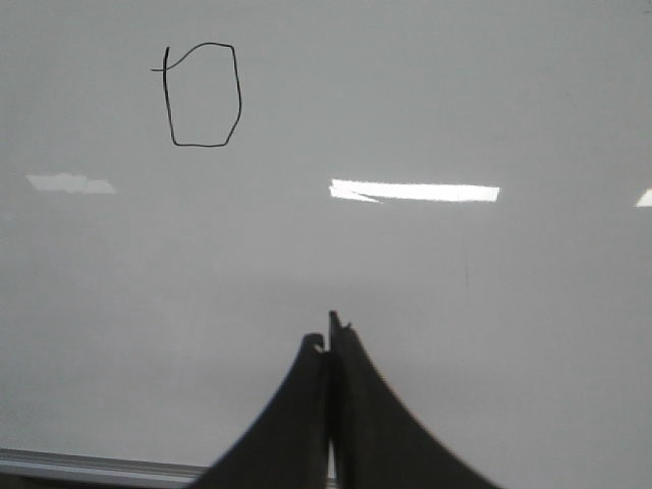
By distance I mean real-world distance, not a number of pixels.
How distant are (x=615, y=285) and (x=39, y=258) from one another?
1.344 ft

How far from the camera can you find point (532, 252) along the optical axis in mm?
342

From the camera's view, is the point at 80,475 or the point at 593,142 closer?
the point at 593,142

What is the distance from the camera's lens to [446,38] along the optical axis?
13.83 inches

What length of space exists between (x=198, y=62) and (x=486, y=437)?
335mm

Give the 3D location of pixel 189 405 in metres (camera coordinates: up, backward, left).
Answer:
(-0.125, -0.365, 0.096)

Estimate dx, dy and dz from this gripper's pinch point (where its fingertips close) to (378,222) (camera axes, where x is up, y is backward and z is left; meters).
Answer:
(0.039, -0.236, -0.036)

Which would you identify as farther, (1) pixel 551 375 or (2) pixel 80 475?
(2) pixel 80 475

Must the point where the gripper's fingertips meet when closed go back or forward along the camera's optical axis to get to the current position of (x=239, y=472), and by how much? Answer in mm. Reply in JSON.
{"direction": "back", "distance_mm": 53}

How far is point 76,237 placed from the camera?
1.235 ft

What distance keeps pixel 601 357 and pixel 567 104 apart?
0.171 meters

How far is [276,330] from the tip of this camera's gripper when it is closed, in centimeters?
24.8

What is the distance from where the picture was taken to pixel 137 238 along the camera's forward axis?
371mm

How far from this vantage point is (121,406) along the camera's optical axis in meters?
0.370

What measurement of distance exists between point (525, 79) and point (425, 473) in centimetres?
33.7

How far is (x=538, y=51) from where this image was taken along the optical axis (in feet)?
1.131

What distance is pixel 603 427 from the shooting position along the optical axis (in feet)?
1.110

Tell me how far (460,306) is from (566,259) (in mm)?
76

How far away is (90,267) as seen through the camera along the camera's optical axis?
14.76 inches

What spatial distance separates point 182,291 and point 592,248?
28.5 centimetres

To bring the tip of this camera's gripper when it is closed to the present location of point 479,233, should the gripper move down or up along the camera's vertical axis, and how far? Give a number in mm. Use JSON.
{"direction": "up", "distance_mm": 31}

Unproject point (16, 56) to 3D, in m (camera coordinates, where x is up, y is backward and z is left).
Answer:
(0.134, -0.385, 0.233)

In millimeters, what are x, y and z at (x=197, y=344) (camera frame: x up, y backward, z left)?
(-81, -365, 91)

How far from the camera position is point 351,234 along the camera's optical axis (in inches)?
13.95
